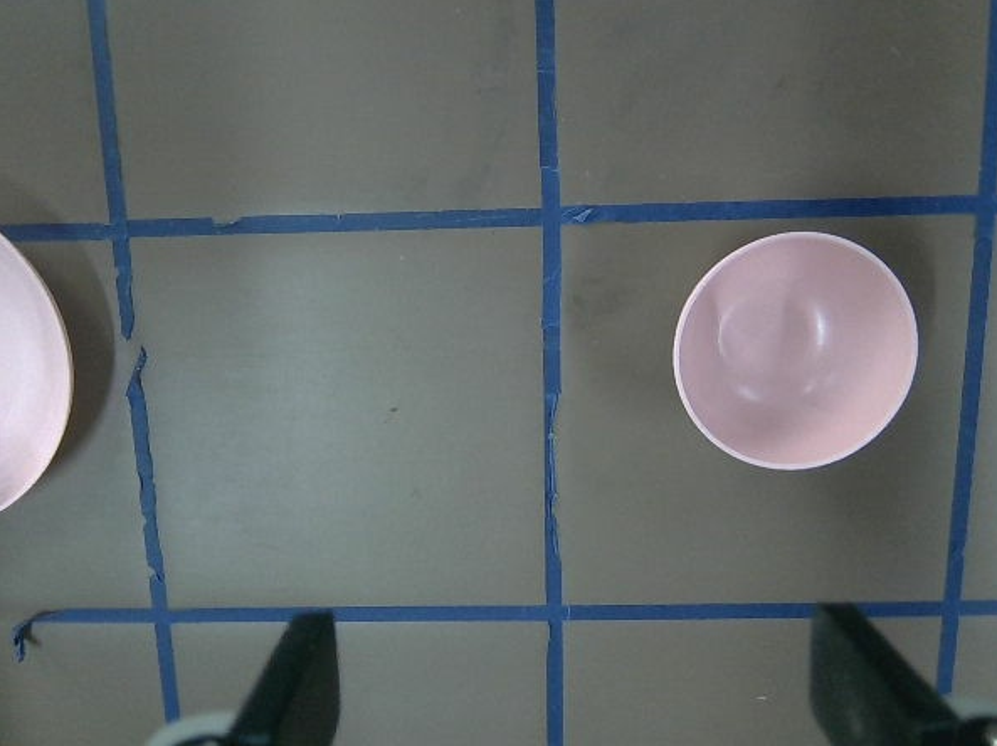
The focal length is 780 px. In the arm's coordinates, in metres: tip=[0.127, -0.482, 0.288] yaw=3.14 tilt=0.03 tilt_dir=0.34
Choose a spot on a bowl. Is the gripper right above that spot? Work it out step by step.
Bowl: at (797, 335)
Going straight down, the gripper lands at: (550, 388)
Error right in the image: about 0.138 m
Error up in the image: about 0.029 m
Image right, in the arm's axes = (cos(yaw), sin(yaw)) = (cos(3.14), sin(3.14)) = (-1.000, 0.002)
Image up, in the arm's axes = (-sin(yaw), cos(yaw)) = (-0.002, -1.000)
Move = error right * image right + error up * image up = 0.138 * (-1.000, 0.002) + 0.029 * (-0.002, -1.000) = (-0.138, -0.029) m
Target = tip + move = (0.127, -0.482) + (-0.138, -0.029) = (-0.011, -0.511) m
Length of the move = sqrt((-0.138)^2 + (-0.029)^2) = 0.141 m
Lined up (within 0.02 m)? 0.141 >= 0.02, so no
